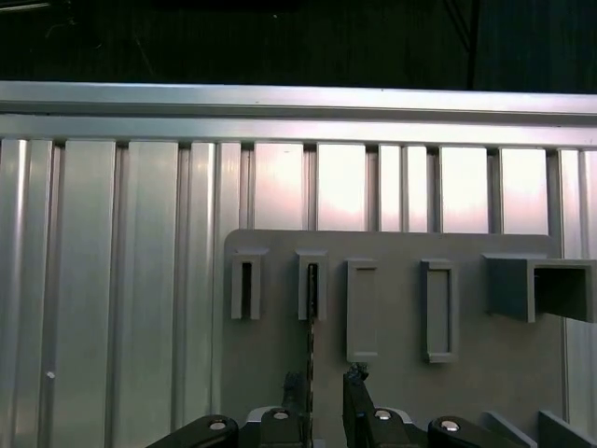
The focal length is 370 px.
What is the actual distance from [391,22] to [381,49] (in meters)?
0.091

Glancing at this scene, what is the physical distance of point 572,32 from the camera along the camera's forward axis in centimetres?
112.5

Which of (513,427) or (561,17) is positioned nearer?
(513,427)

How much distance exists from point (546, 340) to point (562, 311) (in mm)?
29

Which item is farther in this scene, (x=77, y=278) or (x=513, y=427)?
(x=77, y=278)

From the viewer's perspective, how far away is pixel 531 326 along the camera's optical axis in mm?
227

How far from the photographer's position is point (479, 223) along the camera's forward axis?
23.5cm

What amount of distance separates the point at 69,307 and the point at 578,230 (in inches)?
12.84

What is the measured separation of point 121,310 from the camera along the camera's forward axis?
0.225 metres

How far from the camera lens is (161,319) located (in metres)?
0.225

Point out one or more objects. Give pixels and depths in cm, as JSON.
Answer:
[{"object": "grey fixture block", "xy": [401, 393], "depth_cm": 22.0}]

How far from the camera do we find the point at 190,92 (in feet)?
0.765

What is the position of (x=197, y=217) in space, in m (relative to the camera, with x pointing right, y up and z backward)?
(-0.062, 0.007, -0.230)

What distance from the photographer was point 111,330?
0.224 m

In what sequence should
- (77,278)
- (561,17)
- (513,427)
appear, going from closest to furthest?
(513,427) < (77,278) < (561,17)

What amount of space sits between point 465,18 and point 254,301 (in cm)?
116.2

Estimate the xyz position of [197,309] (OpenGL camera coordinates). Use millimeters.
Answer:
(-61, -49, -226)

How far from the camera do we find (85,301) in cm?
22.4
